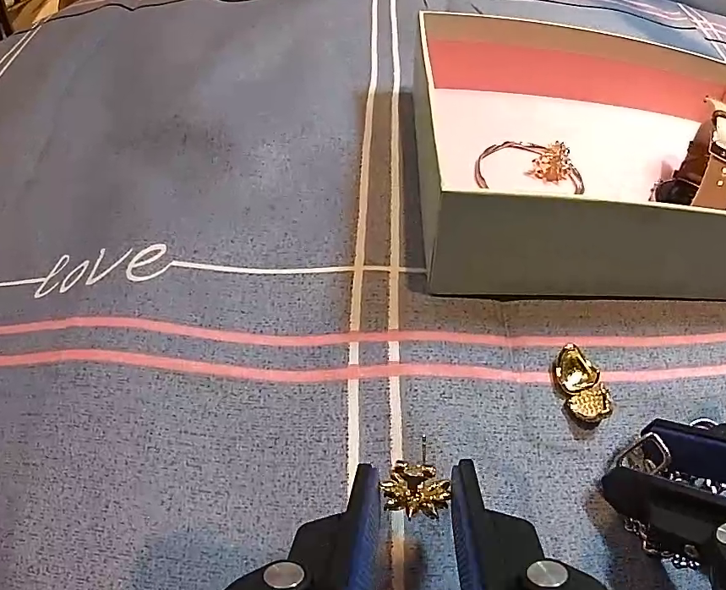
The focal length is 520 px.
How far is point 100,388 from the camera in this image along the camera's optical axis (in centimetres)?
16.0

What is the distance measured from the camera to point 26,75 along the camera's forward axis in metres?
0.302

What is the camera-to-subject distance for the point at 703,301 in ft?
0.603

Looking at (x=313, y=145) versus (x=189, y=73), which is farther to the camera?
(x=189, y=73)

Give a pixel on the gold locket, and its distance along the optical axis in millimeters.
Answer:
[581,385], 162 millimeters

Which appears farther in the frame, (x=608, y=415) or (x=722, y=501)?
(x=608, y=415)

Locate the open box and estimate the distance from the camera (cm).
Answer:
(636, 248), 16.2 cm

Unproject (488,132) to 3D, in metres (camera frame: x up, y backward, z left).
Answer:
(0.083, -0.248, -0.062)

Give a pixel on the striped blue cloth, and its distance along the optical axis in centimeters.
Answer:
(147, 417), 15.6 centimeters

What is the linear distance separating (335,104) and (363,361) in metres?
0.156

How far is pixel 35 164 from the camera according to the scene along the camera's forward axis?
251 mm

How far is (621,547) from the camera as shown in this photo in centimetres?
12.7

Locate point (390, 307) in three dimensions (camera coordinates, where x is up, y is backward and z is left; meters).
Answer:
(-0.004, -0.185, -0.010)

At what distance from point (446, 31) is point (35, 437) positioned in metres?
0.259

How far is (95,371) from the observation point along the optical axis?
0.164m

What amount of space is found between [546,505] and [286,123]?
211 mm

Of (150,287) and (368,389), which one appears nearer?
(368,389)

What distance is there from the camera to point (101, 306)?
18.1 centimetres

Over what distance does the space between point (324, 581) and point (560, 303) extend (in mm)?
142

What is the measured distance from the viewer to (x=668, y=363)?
0.168m
